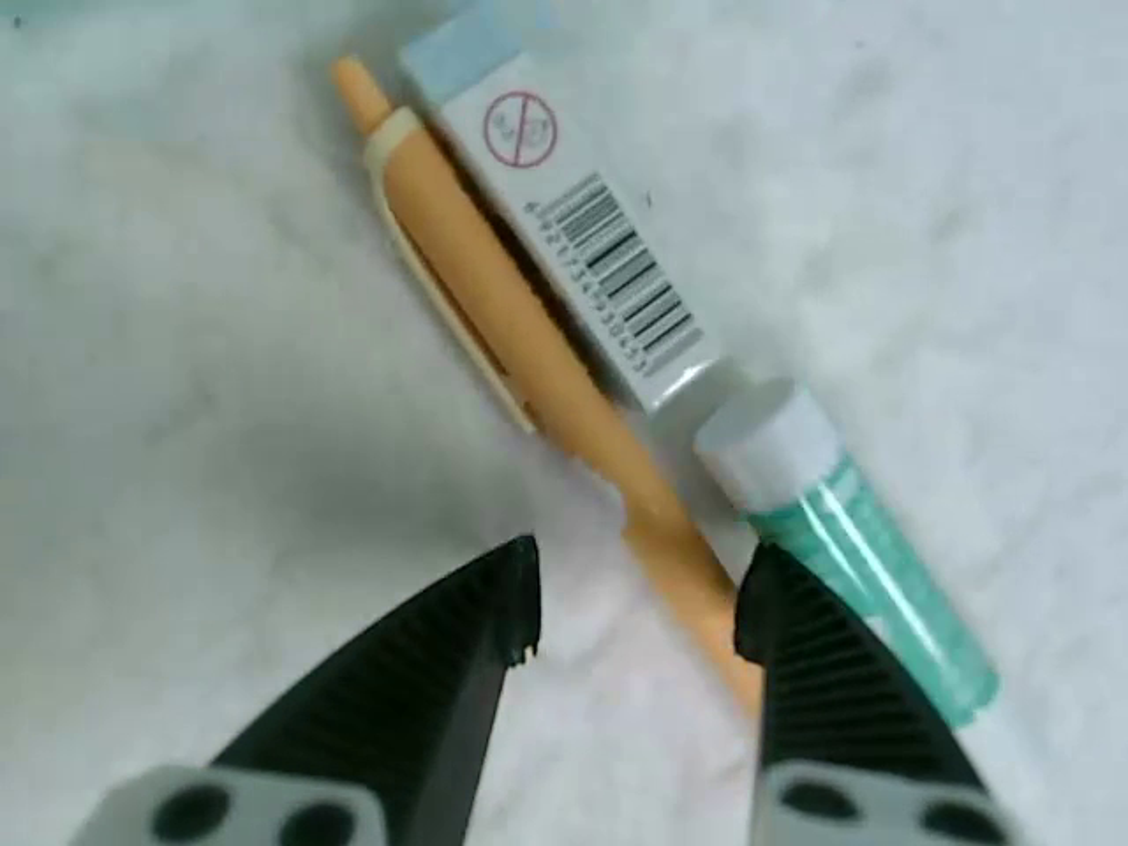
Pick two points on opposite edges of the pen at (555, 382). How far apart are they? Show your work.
Actual size ≈ 1.6 cm
Edges: (512, 412), (583, 363)
Size in the image = √((583 - 512)² + (412 - 363)²) = 86 px
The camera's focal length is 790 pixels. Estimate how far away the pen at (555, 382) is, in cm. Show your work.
Distance from the camera = focal length · actual size / size in the image = 790 · 1.6 / 86 = 14.7 cm
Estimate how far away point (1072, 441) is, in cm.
17.2
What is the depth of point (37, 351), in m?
0.131
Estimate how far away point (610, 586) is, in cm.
15.8
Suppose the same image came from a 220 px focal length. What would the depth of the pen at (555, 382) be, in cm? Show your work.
Distance from the camera = focal length · actual size / size in the image = 220 · 1.6 / 86 = 4.1 cm
